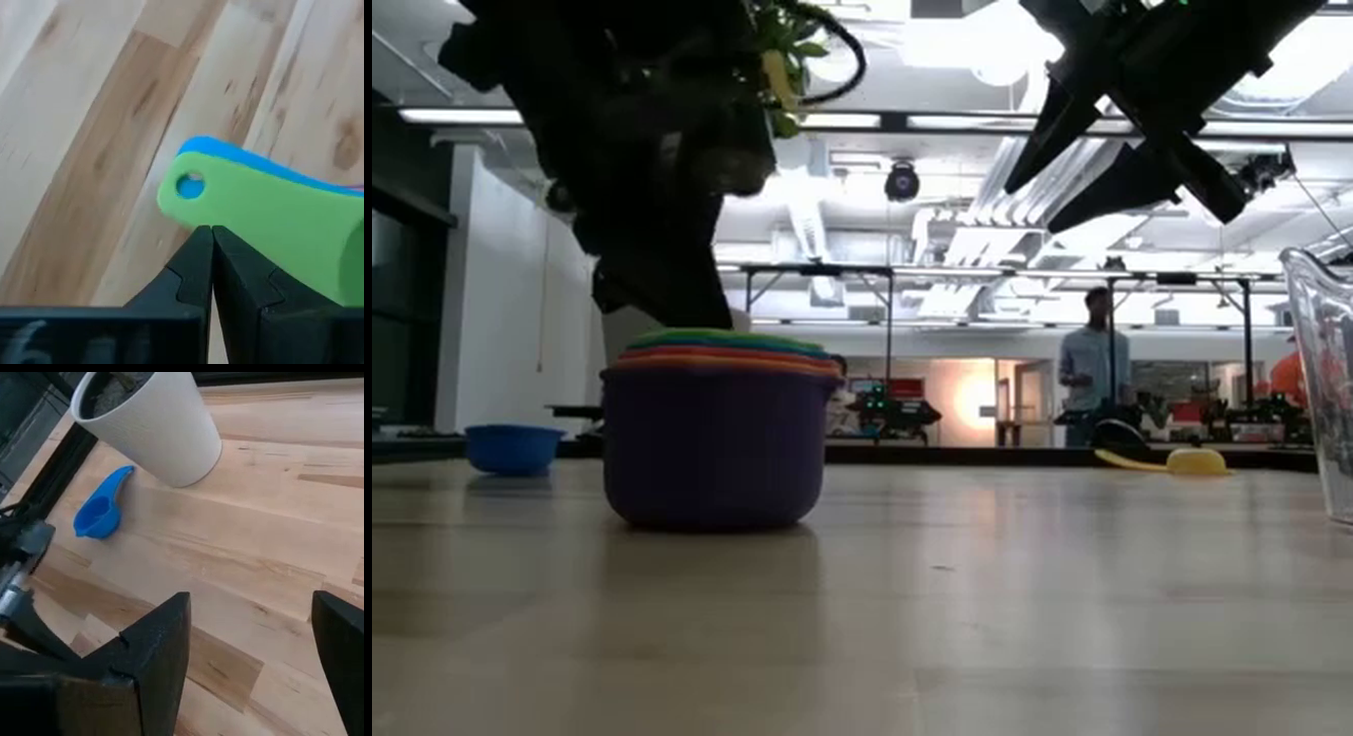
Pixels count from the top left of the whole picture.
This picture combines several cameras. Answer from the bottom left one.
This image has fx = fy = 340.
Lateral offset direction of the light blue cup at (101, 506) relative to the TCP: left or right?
Left.
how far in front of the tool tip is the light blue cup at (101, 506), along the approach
35.8 cm.
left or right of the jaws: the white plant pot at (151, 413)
Left.
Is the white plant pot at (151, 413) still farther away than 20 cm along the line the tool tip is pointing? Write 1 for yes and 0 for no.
1
